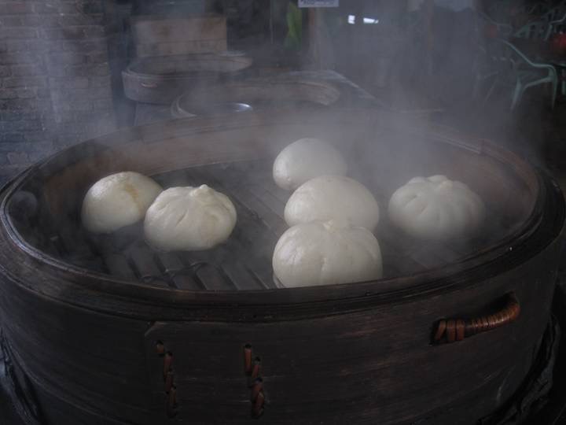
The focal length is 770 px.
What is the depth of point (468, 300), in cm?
67.5
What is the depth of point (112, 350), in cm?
66.8
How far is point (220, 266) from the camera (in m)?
0.849
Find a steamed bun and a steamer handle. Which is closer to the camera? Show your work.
Steamed bun: at (326, 255), depth ≈ 75.1 cm
Steamer handle: at (477, 323), depth ≈ 65.7 cm
Comparison: 65.7 < 75.1
Closer: steamer handle
